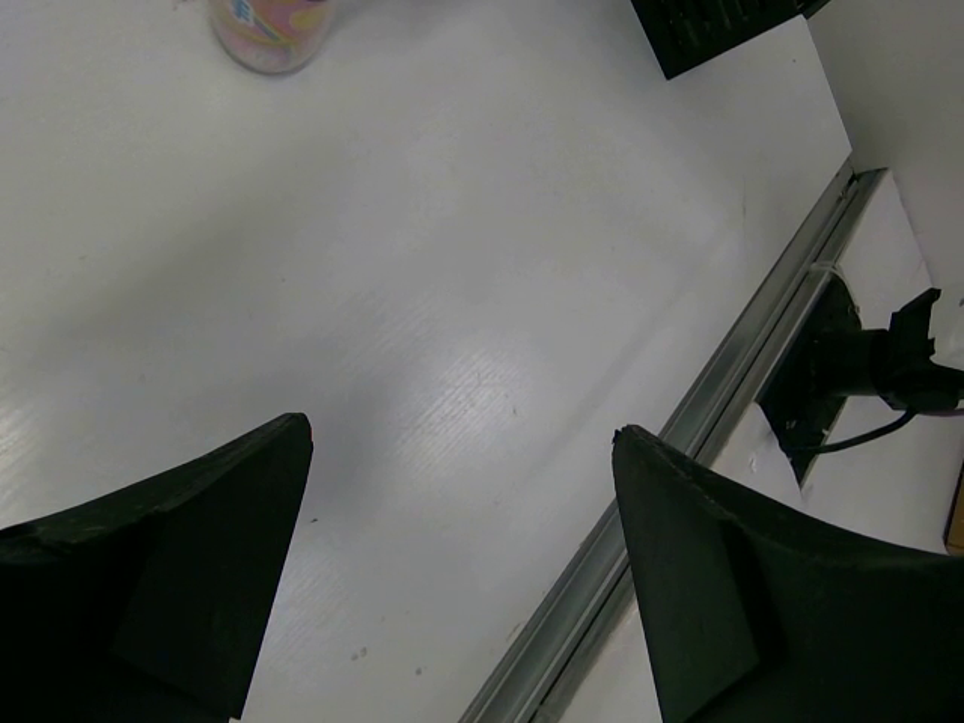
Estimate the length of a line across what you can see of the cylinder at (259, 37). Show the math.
Actual size ≈ 5.0 cm
Endpoints: (217, 37), (326, 37)
Size in the image = 326 − 217 = 109 px
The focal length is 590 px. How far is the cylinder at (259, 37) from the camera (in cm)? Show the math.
Distance from the camera = focal length × actual size / size in the image = 590 × 5.0 / 109 = 27.1 cm
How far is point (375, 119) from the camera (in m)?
0.327
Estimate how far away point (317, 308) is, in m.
0.306
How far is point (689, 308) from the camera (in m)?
0.482
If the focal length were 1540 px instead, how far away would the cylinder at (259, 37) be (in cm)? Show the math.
Distance from the camera = focal length × actual size / size in the image = 1540 × 5.0 / 109 = 70.6 cm
